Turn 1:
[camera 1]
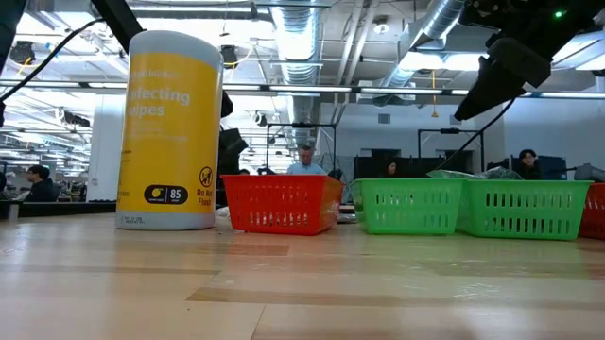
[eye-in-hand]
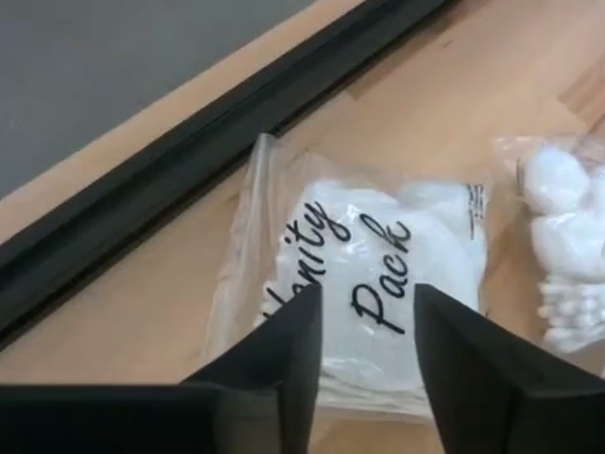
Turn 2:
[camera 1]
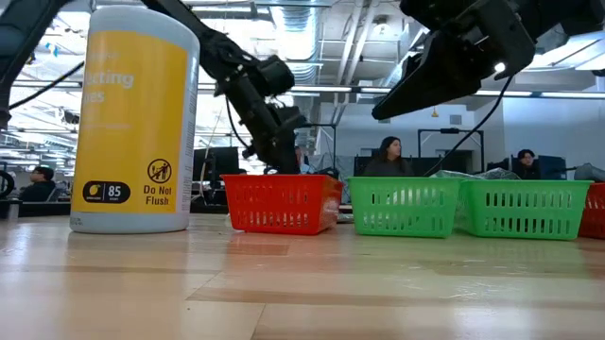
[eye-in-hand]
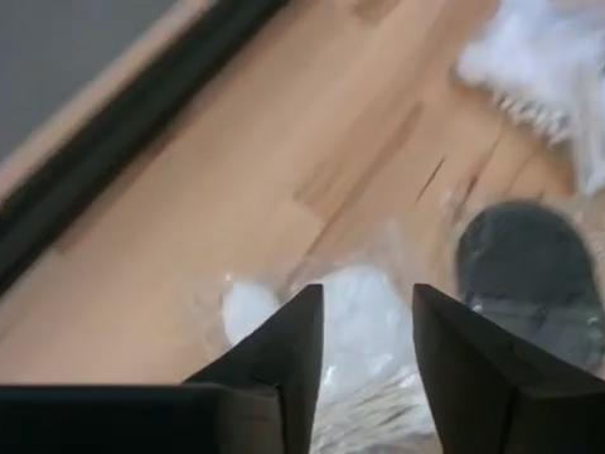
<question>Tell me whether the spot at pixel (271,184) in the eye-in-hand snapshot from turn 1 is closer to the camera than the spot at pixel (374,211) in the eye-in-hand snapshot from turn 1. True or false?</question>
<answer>false</answer>
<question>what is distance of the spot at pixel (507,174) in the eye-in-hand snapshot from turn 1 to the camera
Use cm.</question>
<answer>17.8 cm</answer>
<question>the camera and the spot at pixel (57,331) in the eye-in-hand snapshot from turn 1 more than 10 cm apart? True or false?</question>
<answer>true</answer>
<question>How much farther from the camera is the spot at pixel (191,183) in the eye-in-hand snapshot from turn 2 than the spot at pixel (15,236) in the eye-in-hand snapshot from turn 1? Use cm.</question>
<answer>7.0 cm</answer>
